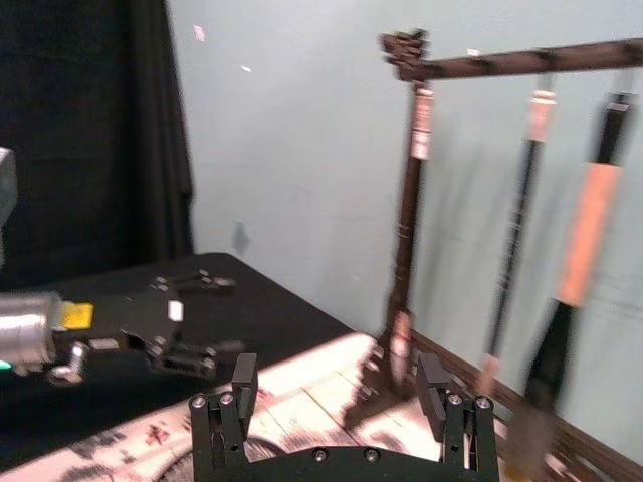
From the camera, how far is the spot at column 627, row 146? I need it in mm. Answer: 306 millimetres or so.
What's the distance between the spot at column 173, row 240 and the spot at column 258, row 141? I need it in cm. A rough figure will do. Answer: I'd say 38 centimetres.
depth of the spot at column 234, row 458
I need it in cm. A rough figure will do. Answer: 12 centimetres or so.
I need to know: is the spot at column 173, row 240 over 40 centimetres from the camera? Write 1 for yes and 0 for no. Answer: 1
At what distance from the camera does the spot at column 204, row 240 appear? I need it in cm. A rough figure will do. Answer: I'd say 110 centimetres.
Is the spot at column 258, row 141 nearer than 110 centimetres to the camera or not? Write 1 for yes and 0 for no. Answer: 1
